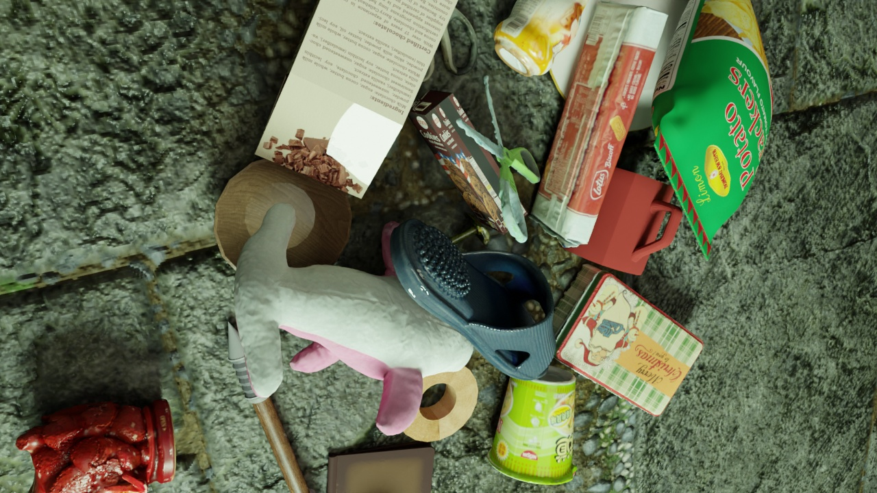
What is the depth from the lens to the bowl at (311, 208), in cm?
54.9
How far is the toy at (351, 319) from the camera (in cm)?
55.3
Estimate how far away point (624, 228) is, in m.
0.61
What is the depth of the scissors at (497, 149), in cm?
57.5
